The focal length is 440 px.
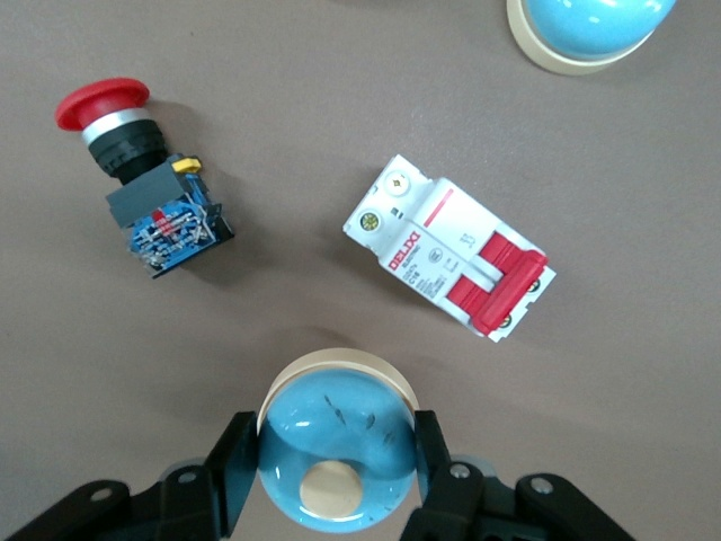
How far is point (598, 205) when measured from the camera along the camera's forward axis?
0.20 meters

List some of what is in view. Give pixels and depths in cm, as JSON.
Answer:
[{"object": "bell", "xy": [338, 452], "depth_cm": 13.8}]

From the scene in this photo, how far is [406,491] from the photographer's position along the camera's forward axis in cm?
14.9

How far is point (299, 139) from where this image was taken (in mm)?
201

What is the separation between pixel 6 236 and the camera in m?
0.21

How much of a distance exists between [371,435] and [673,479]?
0.19m

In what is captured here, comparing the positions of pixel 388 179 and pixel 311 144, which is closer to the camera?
pixel 388 179

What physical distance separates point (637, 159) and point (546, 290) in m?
0.07

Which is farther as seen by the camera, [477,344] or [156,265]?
[477,344]

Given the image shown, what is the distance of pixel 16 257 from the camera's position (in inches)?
8.32

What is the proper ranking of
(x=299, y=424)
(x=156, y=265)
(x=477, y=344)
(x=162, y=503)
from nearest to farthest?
(x=162, y=503)
(x=299, y=424)
(x=156, y=265)
(x=477, y=344)

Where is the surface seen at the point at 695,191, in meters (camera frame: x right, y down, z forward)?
(0.156, -0.038, 0.202)

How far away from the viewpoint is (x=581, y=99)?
0.20 meters

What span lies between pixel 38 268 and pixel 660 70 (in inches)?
12.09

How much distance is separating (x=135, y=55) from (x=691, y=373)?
307 millimetres

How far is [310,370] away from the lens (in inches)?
6.32

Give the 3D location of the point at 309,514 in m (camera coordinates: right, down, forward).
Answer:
(-0.017, 0.078, 0.140)

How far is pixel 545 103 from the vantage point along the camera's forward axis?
0.646 ft
